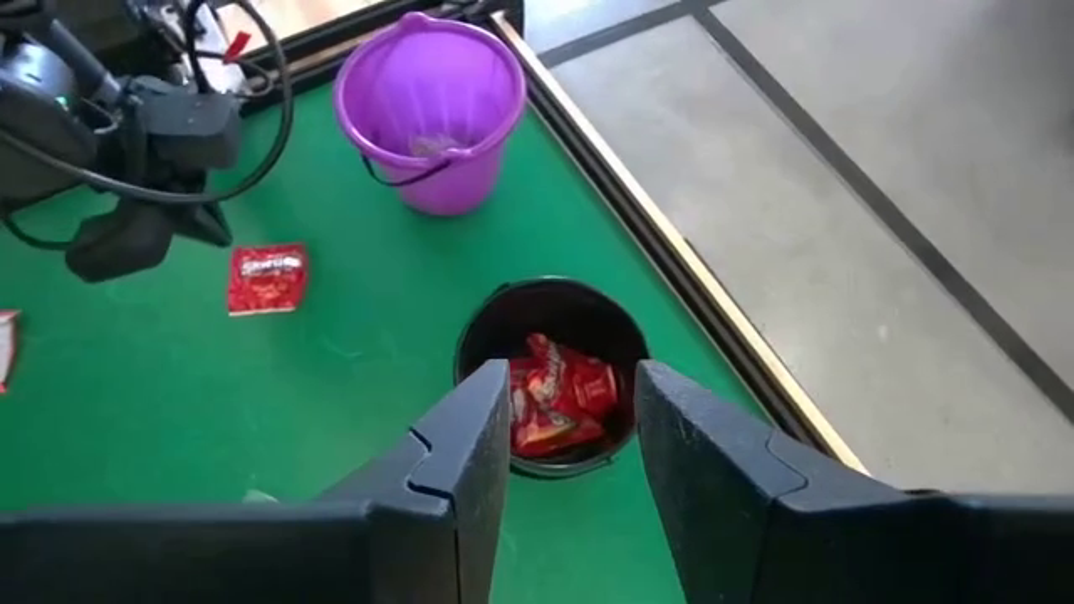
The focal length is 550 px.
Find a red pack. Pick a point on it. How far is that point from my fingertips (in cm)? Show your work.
Where the fingertips would meet: pixel (587, 391), depth ≈ 10.9 cm
Red pack: pixel (265, 286), depth ≈ 53.5 cm
Forward = object depth - fingertip depth = 53.5 - 10.9 = 42.6 cm
Right of the fingertips ≈ -27.5 cm
Down from the fingertips ≈ -3.0 cm
Straight-line distance = sqrt(forward^2 + right^2 + down^2) = sqrt(42.6^2 + (-27.5)^2 + (-3.0)^2) = 50.8 cm
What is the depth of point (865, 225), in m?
1.581
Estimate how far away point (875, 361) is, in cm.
140.9
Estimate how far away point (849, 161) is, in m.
1.675
